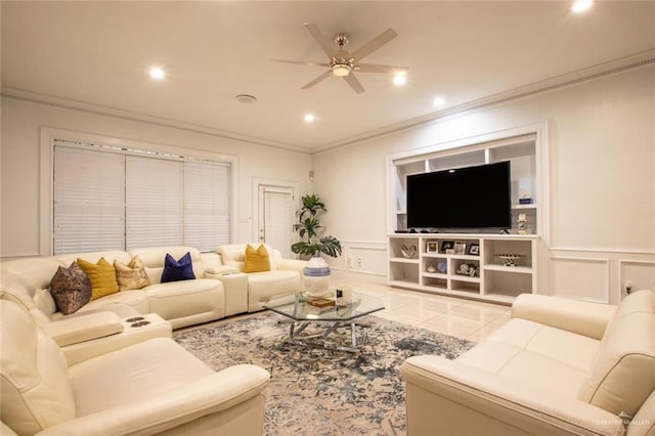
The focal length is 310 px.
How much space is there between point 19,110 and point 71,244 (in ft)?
5.77

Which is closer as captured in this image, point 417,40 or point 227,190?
point 417,40

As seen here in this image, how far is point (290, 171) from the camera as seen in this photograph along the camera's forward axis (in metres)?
6.61

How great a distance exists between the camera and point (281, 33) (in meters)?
2.73

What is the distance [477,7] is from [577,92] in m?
2.13

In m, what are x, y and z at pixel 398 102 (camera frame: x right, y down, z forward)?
(1.00, -1.61, 4.33)

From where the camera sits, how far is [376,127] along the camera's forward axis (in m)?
5.43

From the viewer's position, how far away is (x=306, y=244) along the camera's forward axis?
6445mm

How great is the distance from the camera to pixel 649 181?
10.5ft

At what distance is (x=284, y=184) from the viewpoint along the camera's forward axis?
255 inches

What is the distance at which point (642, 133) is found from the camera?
324 cm

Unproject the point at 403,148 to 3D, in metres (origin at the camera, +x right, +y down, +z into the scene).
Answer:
(1.30, -1.18, 5.29)

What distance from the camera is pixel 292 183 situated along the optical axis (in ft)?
21.7

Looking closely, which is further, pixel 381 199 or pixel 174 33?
pixel 381 199

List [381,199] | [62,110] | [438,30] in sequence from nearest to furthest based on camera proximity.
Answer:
[438,30] → [62,110] → [381,199]

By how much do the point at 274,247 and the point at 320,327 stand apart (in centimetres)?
330

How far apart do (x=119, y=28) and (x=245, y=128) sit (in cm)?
281

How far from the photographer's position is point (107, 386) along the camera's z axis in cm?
137

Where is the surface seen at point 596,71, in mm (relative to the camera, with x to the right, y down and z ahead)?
(2966, -1621, 3416)

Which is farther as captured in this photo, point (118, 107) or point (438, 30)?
point (118, 107)

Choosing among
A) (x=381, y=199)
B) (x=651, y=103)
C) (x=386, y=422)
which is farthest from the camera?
(x=381, y=199)

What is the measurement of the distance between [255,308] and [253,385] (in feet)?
9.56

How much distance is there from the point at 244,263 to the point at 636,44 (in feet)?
16.5
